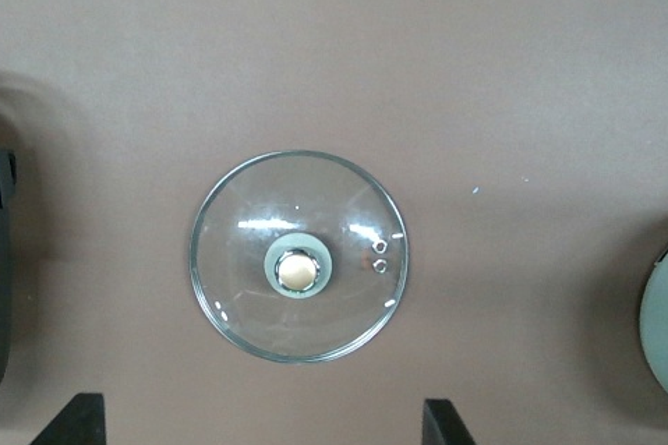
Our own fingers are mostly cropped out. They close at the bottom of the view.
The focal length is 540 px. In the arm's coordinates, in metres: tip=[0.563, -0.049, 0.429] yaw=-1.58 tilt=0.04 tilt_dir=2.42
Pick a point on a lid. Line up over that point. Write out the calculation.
Lid: at (299, 255)
Going straight down, the gripper lands at: (300, 236)
Error right in the picture ≈ -0.001 m
Error up in the picture ≈ -0.017 m
Picture right, in the arm's axes = (cos(yaw), sin(yaw)) = (cos(-1.58), sin(-1.58)) = (-0.009, -1.000)
Picture up, in the arm's axes = (-sin(yaw), cos(yaw)) = (1.000, -0.009)
Move = error right × picture right + error up × picture up = -0.001 × (-0.009, -1.000) + (-0.017) × (1.000, -0.009) = (-0.017, 0.001) m
Goal = tip + move = (0.563, -0.049) + (-0.017, 0.001) = (0.546, -0.048) m
Distance to move = √((-0.017)² + 0.001²) = 0.017 m
Lined up before the move (within 0.02 m)? 0.017 < 0.02, so yes
